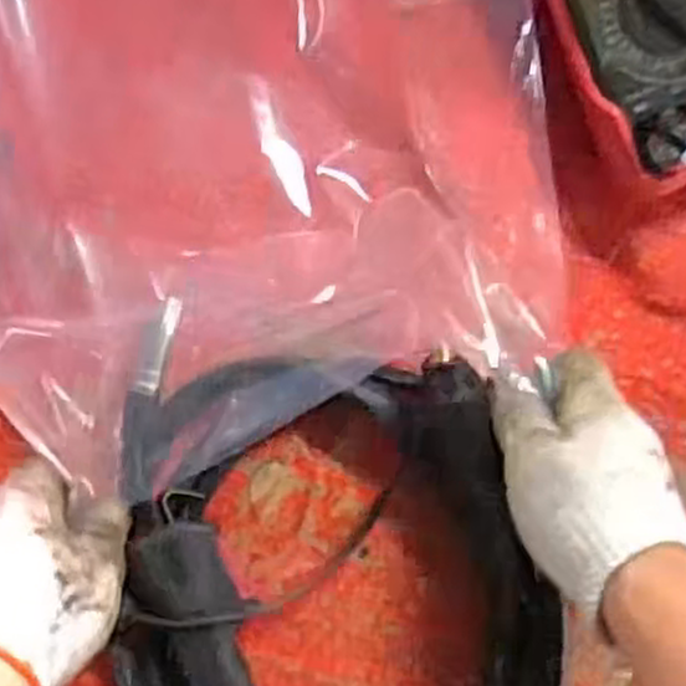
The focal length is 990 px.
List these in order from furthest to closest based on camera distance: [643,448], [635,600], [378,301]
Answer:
[378,301] → [643,448] → [635,600]

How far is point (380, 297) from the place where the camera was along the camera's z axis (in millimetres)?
549

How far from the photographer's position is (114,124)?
1.834 feet

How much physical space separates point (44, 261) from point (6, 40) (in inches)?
4.64

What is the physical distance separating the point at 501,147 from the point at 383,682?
305 mm

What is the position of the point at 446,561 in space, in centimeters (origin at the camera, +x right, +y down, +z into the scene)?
(5.8, 12.2, 54.8)

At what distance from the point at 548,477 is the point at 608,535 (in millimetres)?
37

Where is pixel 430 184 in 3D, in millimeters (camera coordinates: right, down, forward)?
(47, -86, 559)

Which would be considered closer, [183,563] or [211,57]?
[183,563]

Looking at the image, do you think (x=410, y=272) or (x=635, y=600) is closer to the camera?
(x=635, y=600)

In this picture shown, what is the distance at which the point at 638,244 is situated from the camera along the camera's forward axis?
0.569 m

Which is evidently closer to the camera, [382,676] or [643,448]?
[643,448]

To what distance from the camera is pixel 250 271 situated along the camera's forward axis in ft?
1.823

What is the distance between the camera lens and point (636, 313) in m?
0.569

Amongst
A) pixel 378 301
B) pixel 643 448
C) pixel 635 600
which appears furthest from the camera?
pixel 378 301

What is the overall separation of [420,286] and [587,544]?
180mm

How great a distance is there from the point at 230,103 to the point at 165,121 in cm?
3.7

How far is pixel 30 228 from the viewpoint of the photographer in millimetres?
545

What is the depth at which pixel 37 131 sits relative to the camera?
549 mm

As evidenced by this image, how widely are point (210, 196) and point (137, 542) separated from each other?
0.195m

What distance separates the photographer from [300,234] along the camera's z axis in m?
0.553

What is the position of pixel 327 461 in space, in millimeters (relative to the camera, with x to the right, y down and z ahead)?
(-9, 67, 557)

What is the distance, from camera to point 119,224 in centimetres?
55.6
